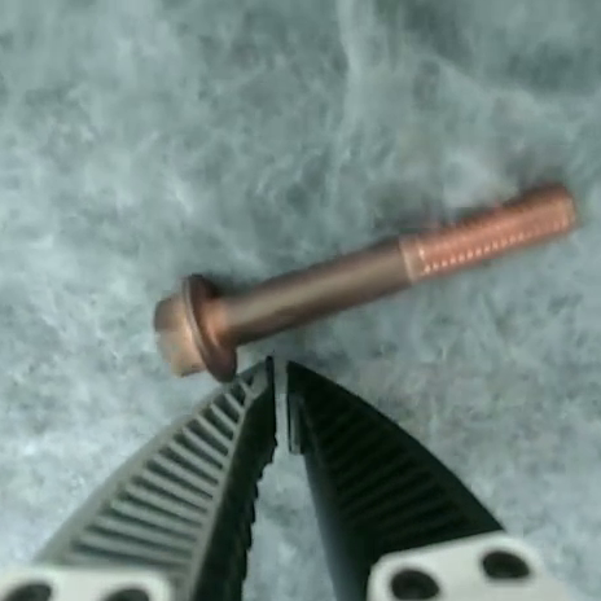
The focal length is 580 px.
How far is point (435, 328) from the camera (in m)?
0.129
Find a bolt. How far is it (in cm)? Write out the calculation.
Pixel: (363, 277)
Endpoints: (157, 341), (545, 242)
Size in pixels = √((545 - 157)² + (341 - 242)²) = 400 px
Physical size ≈ 7.9 cm
Depth = focal length × physical size / size in pixels = 580 × 7.9 / 400 = 11.5 cm
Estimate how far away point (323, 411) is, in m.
0.114
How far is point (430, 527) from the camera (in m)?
0.083
